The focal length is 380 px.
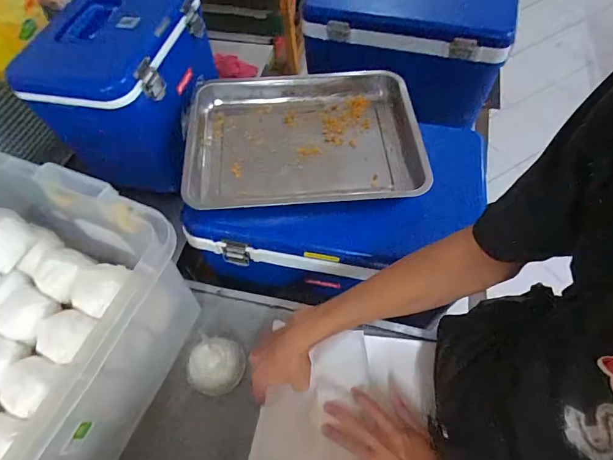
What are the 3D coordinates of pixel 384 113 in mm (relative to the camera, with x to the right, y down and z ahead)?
(149, -223, 740)

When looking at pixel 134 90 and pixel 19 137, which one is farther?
pixel 19 137

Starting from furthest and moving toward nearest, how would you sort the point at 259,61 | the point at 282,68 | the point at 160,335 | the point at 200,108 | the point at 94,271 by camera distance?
the point at 282,68, the point at 259,61, the point at 200,108, the point at 160,335, the point at 94,271

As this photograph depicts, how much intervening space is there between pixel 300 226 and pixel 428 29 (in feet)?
2.147

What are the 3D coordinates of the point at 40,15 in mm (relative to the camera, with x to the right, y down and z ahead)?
(-499, -403, 717)

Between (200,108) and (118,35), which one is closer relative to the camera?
(118,35)

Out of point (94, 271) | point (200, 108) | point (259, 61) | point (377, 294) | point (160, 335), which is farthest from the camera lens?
point (259, 61)

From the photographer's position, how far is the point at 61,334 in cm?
50.8

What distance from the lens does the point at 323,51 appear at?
38.05 inches

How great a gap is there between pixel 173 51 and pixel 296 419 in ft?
2.125

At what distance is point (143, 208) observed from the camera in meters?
0.479

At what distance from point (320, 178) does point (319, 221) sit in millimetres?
79

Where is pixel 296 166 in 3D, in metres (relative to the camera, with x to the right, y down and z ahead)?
(-0.018, -0.112, 0.678)

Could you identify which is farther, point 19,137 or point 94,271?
point 19,137

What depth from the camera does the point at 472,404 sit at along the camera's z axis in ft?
1.382

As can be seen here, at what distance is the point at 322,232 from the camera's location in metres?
0.622

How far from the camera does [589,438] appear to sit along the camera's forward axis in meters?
0.293

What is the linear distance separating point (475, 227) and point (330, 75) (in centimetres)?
43.0

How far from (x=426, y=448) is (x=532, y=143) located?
201.2cm

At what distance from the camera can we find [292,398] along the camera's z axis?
0.577 metres

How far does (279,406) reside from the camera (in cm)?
57.3

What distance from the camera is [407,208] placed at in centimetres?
63.8

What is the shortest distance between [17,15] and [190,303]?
594 mm
